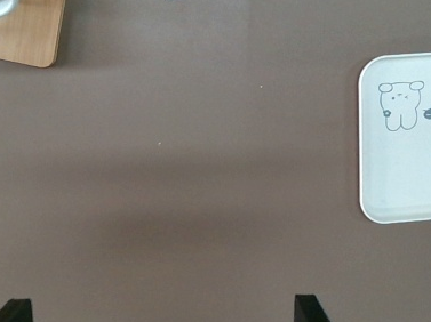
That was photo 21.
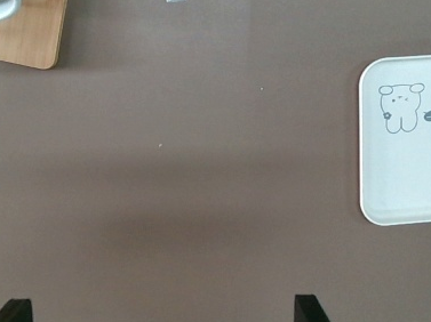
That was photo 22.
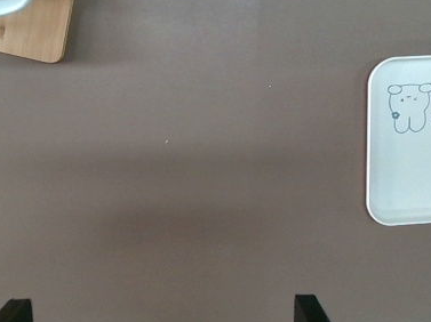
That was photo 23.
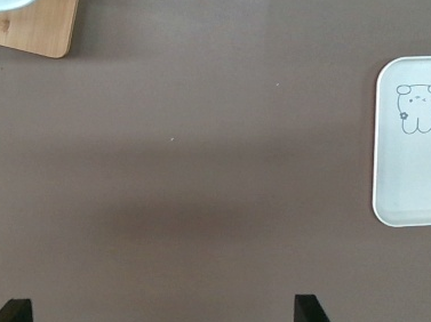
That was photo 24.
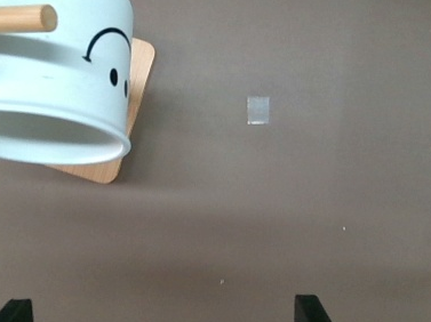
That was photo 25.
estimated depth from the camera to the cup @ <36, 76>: 182mm
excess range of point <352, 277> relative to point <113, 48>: 286mm
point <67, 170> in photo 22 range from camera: 556mm
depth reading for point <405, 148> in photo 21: 586mm
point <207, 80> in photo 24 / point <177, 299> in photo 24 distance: 291mm
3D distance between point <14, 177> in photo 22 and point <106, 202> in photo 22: 121mm
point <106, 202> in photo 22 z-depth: 568mm
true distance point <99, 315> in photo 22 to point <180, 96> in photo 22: 314mm
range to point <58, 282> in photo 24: 578mm
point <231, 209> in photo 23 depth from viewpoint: 580mm
